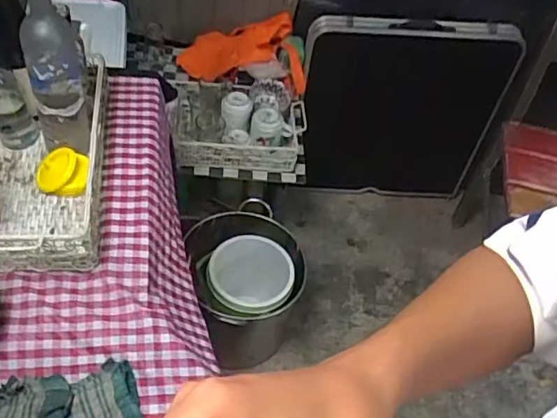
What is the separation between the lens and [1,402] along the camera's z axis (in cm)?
66.1

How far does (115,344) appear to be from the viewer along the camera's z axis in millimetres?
729

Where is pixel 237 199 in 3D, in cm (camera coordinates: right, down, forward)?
(-11.9, -2.5, 158.9)

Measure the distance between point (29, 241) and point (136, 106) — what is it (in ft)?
1.251

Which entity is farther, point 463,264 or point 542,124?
point 542,124

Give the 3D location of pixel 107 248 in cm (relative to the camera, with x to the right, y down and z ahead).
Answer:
(-25.8, 6.0, 82.0)

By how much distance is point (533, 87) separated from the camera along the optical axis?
5.673 ft

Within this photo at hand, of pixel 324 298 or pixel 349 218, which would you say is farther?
pixel 349 218

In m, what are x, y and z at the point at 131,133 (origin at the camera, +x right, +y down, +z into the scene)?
(-0.258, -0.132, 0.974)

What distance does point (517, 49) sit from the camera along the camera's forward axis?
1754 millimetres

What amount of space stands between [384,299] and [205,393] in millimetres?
1650

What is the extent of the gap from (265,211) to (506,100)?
856mm

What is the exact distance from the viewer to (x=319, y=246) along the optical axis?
6.220ft

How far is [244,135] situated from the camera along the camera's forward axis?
1.451m

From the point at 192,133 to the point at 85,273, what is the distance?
0.709 metres

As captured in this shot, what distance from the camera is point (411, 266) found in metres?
1.907

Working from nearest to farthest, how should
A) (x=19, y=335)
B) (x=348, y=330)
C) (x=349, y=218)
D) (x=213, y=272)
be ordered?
(x=19, y=335), (x=213, y=272), (x=348, y=330), (x=349, y=218)

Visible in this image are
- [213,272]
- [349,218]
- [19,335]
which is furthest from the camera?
[349,218]

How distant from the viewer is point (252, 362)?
158.1 centimetres

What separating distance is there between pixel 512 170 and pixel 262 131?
0.711m

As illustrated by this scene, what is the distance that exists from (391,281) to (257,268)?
550 millimetres

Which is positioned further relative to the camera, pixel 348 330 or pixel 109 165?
pixel 348 330

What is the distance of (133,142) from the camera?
37.99 inches
